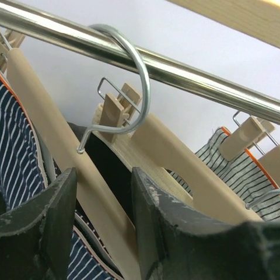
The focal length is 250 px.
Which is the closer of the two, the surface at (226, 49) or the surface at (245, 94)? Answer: the surface at (245, 94)
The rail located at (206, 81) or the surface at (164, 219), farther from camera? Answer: the rail located at (206, 81)
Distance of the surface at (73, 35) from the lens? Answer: 3.5 inches
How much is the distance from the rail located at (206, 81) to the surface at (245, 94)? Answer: 0.7 inches
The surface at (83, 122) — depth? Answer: 24.2 inches
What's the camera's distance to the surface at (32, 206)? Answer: 3.3 inches
